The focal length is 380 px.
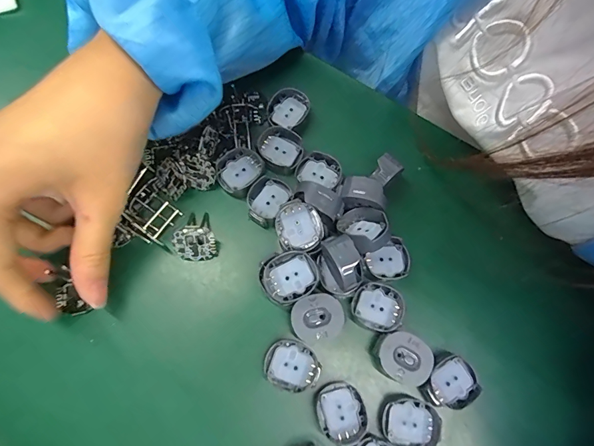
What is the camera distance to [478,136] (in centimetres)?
20.5

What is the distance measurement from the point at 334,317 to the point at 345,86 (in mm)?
157

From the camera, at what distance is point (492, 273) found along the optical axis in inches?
8.52

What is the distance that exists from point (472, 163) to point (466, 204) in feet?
0.14

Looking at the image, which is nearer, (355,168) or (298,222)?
(298,222)

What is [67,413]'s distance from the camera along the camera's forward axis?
7.79 inches

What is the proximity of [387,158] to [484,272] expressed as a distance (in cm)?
8.7

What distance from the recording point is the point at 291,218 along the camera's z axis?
208 millimetres

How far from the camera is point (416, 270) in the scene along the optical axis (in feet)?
0.72

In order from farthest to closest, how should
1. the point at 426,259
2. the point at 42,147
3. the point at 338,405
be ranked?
the point at 426,259 > the point at 338,405 > the point at 42,147

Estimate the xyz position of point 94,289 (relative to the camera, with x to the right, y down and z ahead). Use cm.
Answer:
(-10.1, 3.3, 18.8)

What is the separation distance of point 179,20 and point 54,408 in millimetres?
202

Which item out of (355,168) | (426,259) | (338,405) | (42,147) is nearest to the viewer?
(42,147)

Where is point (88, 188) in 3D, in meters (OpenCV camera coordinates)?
(-0.094, -0.016, 0.169)

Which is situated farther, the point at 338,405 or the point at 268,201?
the point at 268,201

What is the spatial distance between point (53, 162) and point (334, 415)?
0.577 ft

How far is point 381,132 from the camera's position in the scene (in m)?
0.25

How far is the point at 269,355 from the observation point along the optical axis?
0.20 meters

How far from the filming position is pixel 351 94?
25.9 centimetres

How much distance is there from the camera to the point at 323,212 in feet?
0.69

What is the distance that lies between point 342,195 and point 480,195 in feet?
0.27

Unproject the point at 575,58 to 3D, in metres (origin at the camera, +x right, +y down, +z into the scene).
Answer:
(0.122, -0.072, 0.165)
